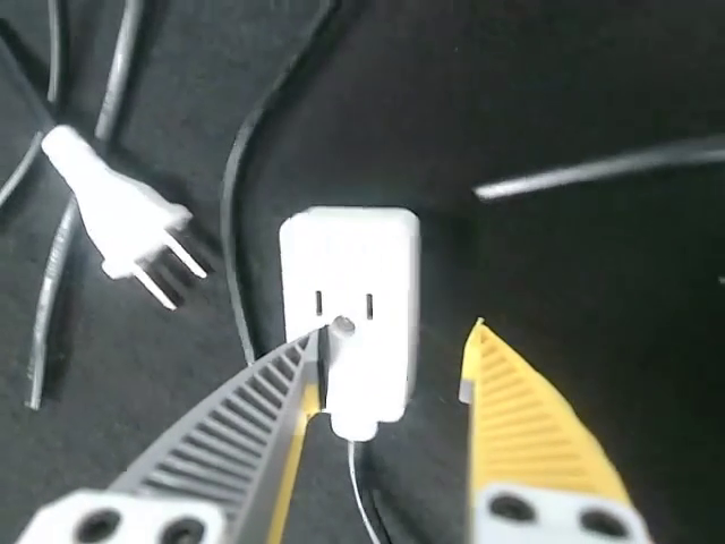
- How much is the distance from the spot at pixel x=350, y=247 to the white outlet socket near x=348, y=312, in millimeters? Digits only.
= 15
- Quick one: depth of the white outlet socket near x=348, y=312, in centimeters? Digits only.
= 11.7
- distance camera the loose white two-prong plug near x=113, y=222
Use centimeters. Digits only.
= 12.7
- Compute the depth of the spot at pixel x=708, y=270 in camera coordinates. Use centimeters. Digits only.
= 12.3
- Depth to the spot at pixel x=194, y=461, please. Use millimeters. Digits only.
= 84
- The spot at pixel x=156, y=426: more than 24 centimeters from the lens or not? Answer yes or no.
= no
